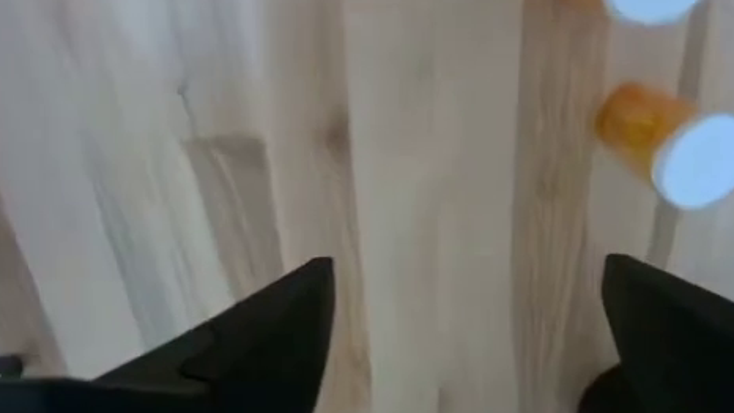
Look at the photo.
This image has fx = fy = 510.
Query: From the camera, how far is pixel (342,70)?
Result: 25.1 centimetres
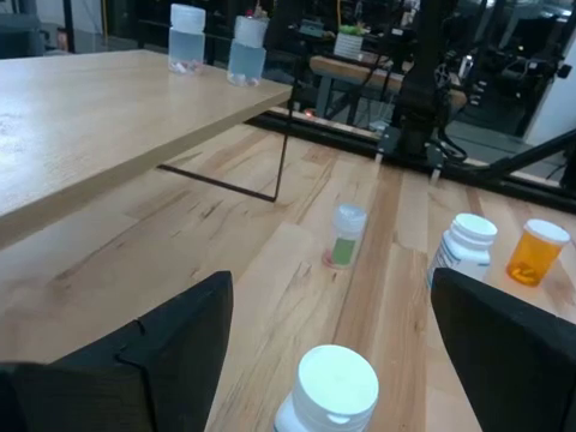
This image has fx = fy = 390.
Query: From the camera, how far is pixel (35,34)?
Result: 305.9 centimetres
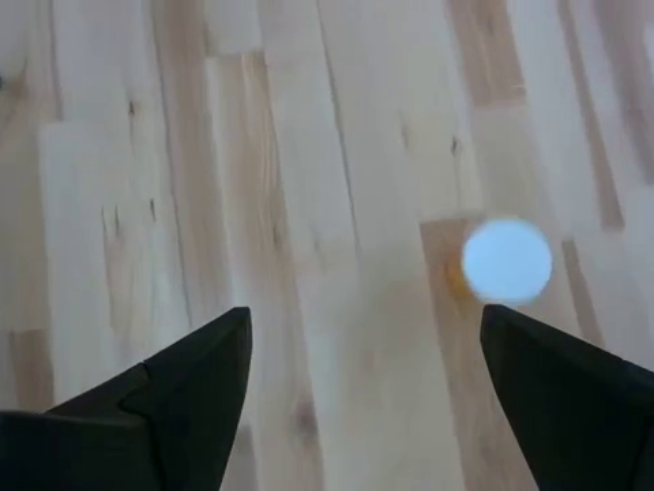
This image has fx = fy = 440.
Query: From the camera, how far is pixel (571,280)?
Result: 29.0 centimetres
